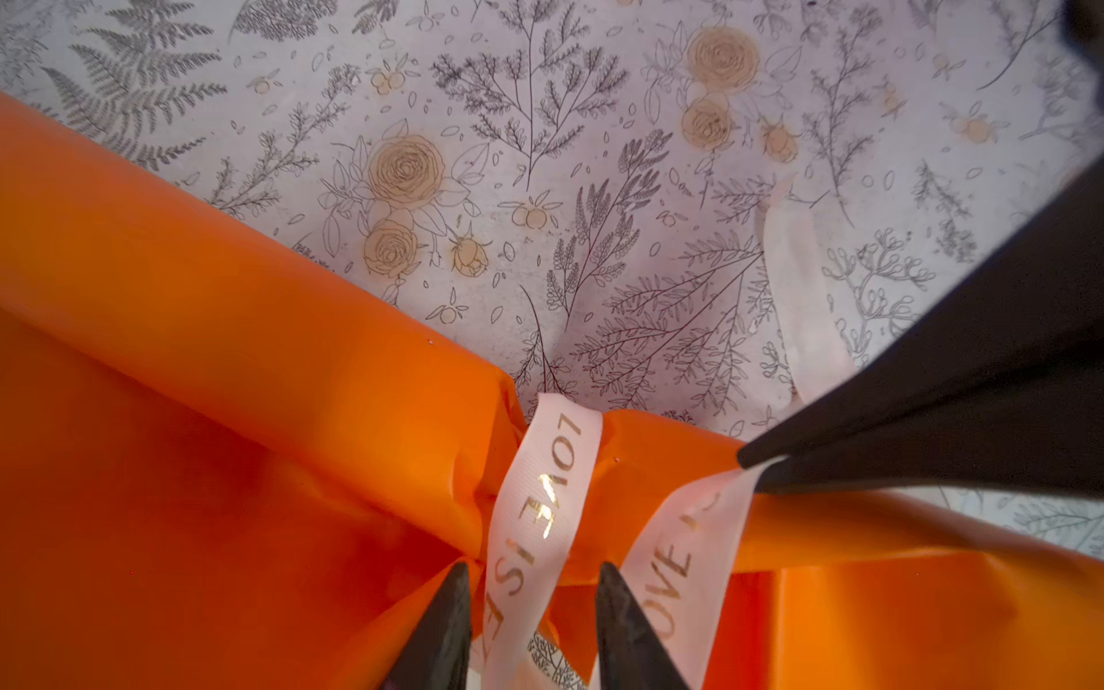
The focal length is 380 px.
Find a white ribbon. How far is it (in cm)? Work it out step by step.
Location: (676, 568)
Edges: (637, 538), (731, 571)
Size in pixels = sqrt((731 - 637)**2 + (571 - 538)**2) = 100 px
Actual size ~ 2.3 cm
Distance from the camera = focal length * actual size / size in pixels = 380 * 2.3 / 100 = 8.7 cm
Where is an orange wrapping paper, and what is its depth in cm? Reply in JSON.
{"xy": [186, 338], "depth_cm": 10.2}
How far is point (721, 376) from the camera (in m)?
0.183
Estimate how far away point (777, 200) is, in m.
0.198
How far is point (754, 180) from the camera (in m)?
0.199
